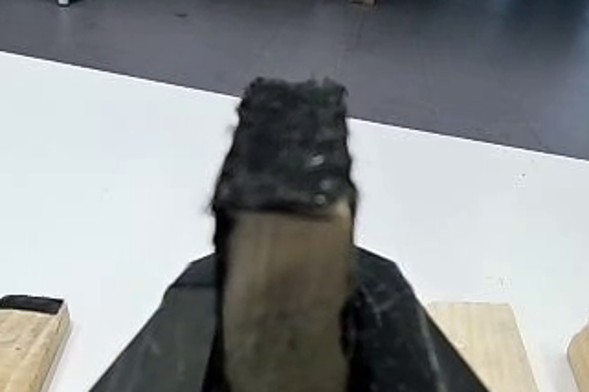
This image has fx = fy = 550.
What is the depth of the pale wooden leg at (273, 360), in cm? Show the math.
Actual size ~ 1.3 cm
Edge pixels: (222, 360), (345, 360)
Apparent size = 345 - 222 = 123 px
Depth = focal length * actual size / apparent size = 550 * 1.3 / 123 = 5.8 cm
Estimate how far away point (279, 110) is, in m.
0.065
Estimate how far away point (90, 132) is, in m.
0.349
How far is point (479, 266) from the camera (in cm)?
28.5
